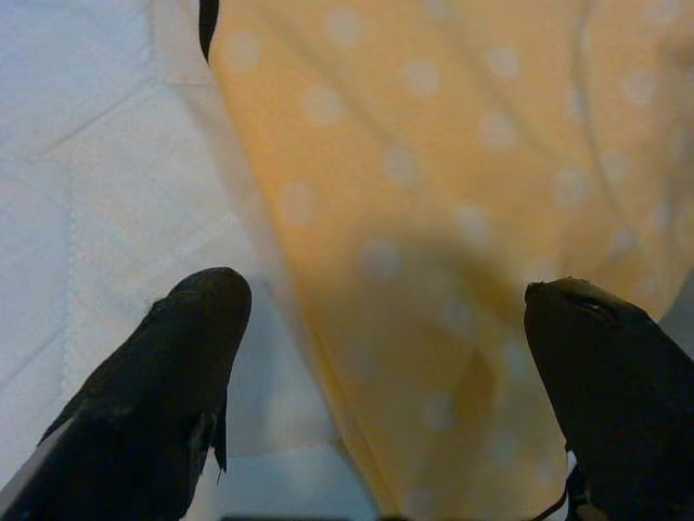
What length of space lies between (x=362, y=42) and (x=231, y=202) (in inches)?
2.34

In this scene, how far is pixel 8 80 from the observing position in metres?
0.143

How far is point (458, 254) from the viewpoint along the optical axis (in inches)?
4.63

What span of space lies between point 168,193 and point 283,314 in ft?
0.168

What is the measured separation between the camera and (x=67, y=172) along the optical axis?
13.5 centimetres

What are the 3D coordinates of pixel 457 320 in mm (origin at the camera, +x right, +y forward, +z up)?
(28, 117, -16)

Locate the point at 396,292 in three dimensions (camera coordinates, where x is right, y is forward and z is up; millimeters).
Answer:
(12, 115, -8)

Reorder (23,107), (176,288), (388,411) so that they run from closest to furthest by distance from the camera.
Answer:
(176,288) < (388,411) < (23,107)

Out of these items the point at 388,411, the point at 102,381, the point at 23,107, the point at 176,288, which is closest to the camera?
the point at 102,381

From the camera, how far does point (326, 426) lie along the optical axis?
128 millimetres

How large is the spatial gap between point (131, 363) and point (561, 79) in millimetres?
136

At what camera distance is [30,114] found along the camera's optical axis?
140 millimetres

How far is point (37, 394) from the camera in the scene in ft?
0.386

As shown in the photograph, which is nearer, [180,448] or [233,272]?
[180,448]

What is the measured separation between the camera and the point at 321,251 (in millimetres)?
115

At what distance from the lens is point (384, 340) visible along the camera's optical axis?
0.115 metres

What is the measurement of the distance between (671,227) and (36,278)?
201 mm

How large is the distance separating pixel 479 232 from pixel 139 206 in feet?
0.329

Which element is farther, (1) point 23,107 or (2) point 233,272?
(1) point 23,107

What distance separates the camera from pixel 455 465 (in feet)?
0.385

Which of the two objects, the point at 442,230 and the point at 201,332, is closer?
the point at 201,332

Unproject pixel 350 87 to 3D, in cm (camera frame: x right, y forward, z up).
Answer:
(0.0, 11.8, 4.7)

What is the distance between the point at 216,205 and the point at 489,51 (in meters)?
0.093
